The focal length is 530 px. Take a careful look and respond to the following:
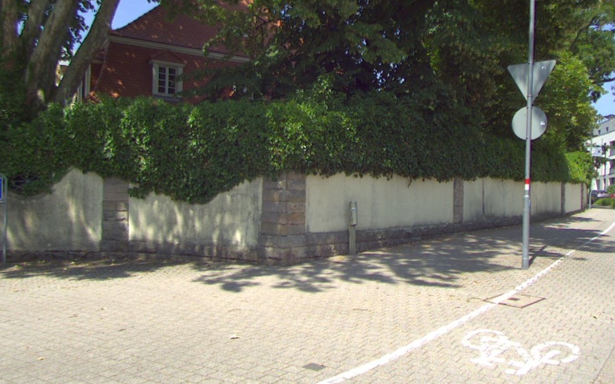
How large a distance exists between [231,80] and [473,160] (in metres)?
7.03

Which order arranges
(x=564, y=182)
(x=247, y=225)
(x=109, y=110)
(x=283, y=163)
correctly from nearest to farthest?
(x=283, y=163)
(x=247, y=225)
(x=109, y=110)
(x=564, y=182)

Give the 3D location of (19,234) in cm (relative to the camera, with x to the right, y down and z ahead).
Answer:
(-628, 89, 1153)

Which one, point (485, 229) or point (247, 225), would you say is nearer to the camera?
point (247, 225)

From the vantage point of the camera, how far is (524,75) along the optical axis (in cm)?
991

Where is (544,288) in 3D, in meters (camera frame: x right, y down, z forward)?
(3.53, 1.37, 7.98)

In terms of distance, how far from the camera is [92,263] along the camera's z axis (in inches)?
424

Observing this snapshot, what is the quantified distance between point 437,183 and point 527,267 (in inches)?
187

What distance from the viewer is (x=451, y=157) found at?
1381cm

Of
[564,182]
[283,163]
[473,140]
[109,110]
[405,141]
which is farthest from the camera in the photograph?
[564,182]

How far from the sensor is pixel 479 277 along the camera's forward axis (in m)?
8.75

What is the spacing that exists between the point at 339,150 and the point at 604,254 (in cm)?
567

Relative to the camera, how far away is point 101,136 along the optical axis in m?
11.5

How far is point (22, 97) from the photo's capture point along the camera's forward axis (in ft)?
44.9

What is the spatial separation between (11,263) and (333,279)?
24.0ft

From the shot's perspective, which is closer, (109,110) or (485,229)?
(109,110)

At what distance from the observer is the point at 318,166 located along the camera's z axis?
415 inches

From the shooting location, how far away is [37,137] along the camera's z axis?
1160 cm

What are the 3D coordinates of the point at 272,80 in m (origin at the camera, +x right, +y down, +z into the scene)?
(-0.88, -2.70, 13.42)

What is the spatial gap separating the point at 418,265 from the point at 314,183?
2553mm

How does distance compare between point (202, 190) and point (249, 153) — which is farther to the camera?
point (202, 190)

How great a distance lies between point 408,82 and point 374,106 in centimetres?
274

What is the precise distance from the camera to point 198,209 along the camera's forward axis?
11.3m
